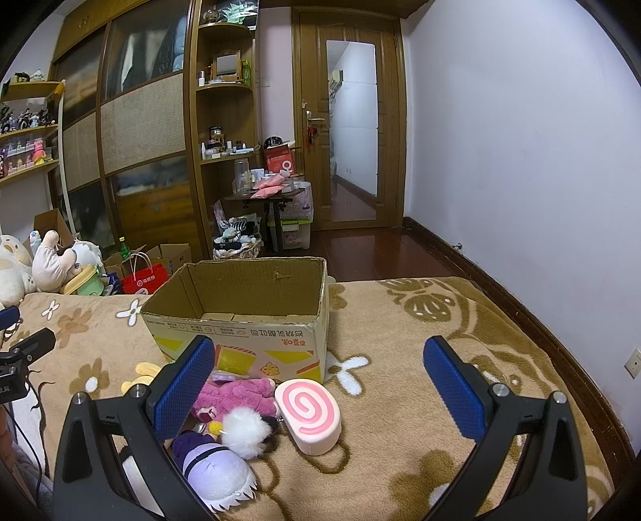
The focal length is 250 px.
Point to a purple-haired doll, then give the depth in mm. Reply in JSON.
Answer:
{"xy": [212, 465], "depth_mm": 152}

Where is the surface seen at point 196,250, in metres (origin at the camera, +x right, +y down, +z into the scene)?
(-0.767, -0.097, 1.412)

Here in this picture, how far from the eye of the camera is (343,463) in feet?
0.633

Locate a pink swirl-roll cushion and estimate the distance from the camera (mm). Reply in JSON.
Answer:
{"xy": [309, 415], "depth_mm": 204}

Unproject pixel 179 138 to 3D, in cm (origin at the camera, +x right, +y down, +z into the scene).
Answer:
(-77.2, -70.5, 106.7)

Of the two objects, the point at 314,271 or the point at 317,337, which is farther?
the point at 314,271

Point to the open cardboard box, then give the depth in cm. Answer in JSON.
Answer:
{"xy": [240, 329], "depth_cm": 25.0}

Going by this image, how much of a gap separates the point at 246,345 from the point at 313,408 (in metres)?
0.105

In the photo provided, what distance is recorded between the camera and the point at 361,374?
29.6 cm

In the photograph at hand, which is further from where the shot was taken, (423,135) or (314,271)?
(423,135)

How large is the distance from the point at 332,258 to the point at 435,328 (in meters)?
1.325

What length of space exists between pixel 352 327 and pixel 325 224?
1.748 meters

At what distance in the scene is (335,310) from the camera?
42.5 cm

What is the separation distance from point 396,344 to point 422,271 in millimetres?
1281

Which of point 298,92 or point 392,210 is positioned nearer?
point 298,92

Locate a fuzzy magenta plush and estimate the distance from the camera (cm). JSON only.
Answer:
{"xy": [236, 397], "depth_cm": 23.6}

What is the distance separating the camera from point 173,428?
59mm

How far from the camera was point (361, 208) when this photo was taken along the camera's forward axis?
2096mm

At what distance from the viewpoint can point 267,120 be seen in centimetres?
159.8

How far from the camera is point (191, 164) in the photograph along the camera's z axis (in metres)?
1.142

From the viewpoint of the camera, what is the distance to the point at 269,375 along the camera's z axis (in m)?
0.289
